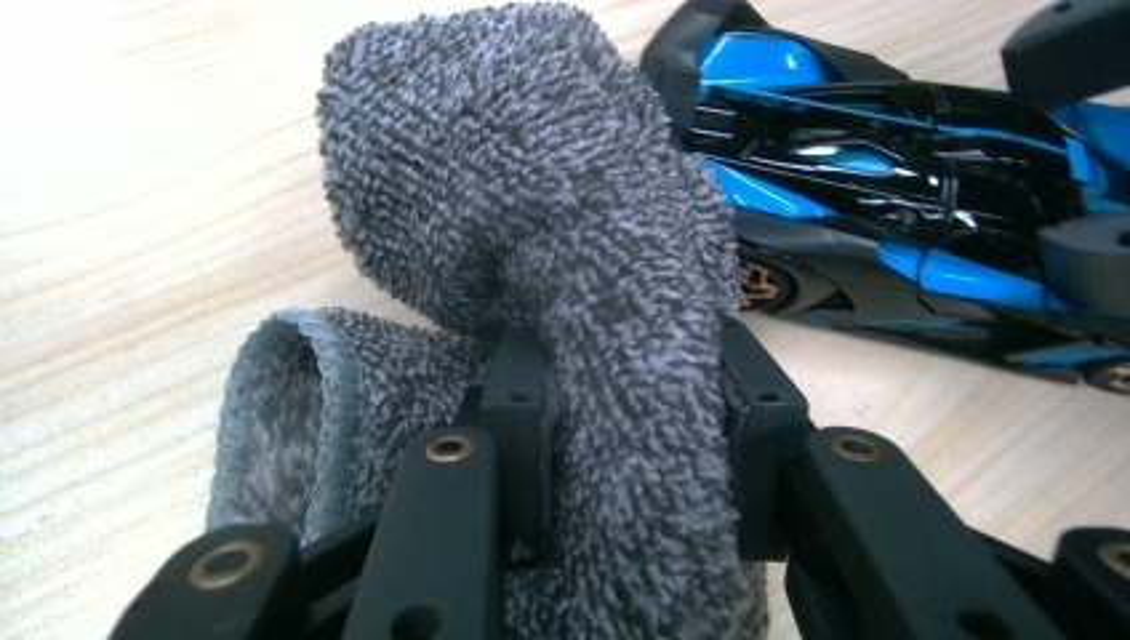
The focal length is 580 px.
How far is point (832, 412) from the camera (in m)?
0.13
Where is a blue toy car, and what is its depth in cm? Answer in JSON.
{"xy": [931, 220], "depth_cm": 11.4}
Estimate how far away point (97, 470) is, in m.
0.11
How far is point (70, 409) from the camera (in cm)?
11.9
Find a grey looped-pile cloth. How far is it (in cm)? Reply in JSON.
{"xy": [529, 214], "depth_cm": 7.6}
